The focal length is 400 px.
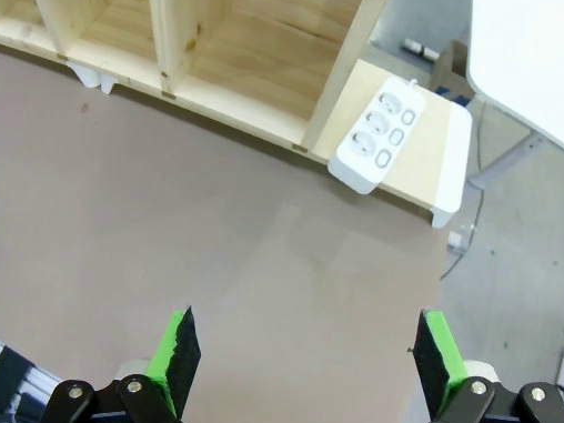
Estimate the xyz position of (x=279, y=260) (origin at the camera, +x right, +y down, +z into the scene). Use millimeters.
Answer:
(-4, 64, 529)

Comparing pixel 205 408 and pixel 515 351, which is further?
pixel 515 351

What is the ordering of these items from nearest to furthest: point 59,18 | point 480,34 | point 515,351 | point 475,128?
point 59,18, point 480,34, point 515,351, point 475,128

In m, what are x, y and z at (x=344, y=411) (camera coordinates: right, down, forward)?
(0.080, 0.259, 0.474)

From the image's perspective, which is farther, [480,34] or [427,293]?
[480,34]

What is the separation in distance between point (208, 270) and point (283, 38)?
350 mm

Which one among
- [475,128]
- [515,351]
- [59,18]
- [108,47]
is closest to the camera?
[59,18]

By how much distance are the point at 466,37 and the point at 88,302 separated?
7.497 ft

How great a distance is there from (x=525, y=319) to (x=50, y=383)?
1.786 meters

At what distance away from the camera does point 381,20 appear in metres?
1.992

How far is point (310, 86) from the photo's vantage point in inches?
21.39

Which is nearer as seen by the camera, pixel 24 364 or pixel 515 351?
pixel 24 364

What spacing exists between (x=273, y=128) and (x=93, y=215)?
0.269 metres

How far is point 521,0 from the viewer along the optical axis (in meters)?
0.903

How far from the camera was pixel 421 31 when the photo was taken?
2.012m

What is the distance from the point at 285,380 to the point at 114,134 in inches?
16.32

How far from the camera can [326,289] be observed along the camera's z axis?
0.526 meters

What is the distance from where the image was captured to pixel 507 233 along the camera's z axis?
1.662 metres

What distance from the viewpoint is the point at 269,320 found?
500mm

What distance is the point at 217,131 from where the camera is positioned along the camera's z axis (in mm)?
577

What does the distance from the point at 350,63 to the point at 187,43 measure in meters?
0.231

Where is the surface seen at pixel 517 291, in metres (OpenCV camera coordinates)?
(1.058, 0.362, 1.574)

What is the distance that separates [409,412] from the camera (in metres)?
1.319
